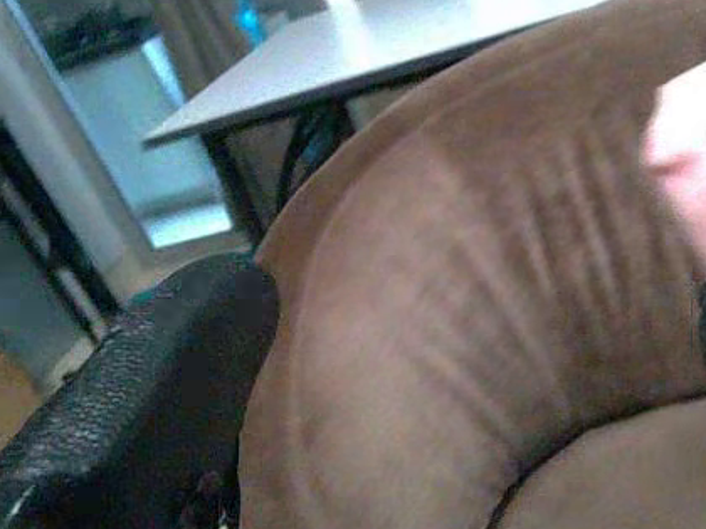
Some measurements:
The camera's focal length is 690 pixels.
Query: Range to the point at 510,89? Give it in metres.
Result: 0.635 metres
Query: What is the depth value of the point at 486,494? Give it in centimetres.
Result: 61.2 centimetres
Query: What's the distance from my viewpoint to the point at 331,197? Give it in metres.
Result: 0.622 metres
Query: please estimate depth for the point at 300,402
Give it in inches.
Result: 20.6 inches
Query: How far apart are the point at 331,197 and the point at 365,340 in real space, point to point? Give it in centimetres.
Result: 14.1 centimetres
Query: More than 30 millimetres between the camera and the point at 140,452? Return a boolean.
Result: true
